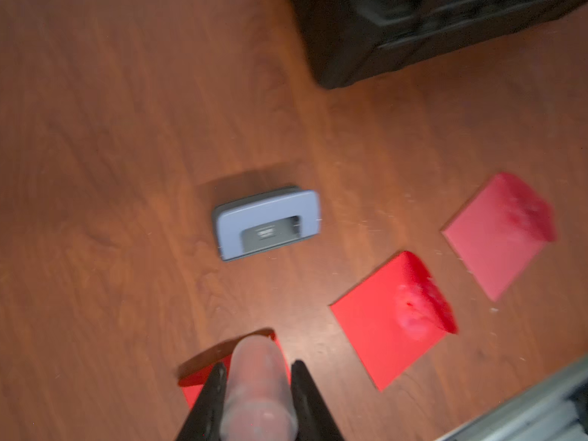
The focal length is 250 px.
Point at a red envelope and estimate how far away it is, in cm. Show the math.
Location: (395, 316)
Edges: (354, 348), (436, 287)
Size in the image = √((436 - 354)² + (348 - 287)²) = 102 px
True size ≈ 11.6 cm
Distance from the camera = focal length · true size / size in the image = 250 · 11.6 / 102 = 28.4 cm
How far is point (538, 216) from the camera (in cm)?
34.5
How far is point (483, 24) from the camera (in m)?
0.251
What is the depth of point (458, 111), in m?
0.334
